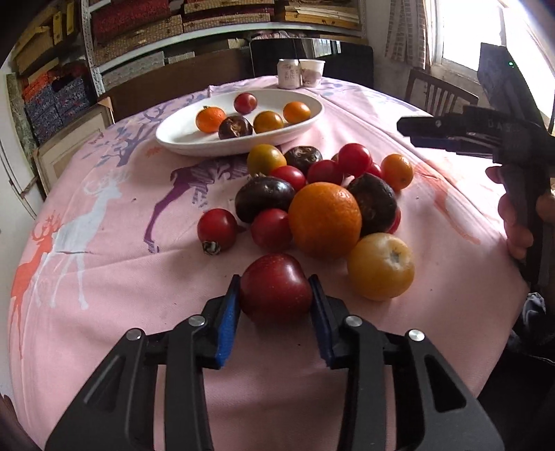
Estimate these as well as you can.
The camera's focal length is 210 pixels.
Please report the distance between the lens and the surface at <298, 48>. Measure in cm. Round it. It's about 198 centimetres away.
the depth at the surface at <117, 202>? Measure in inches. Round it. It's about 8 inches away.
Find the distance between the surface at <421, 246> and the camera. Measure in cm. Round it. I'd say 14 centimetres.
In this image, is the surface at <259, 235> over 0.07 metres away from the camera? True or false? True
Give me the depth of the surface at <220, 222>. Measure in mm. I'd estimate 142 millimetres.
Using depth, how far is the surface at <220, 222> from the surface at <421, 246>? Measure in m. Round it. 0.15 metres or so.
